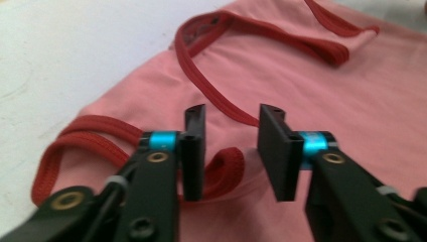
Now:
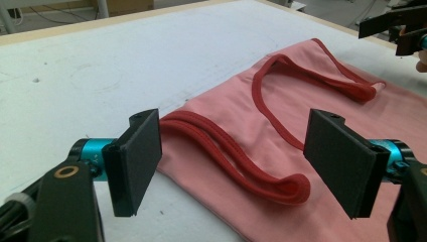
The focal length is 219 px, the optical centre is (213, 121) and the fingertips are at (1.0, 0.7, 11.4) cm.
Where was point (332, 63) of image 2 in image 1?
[308, 8]
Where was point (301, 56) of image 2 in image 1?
[265, 4]
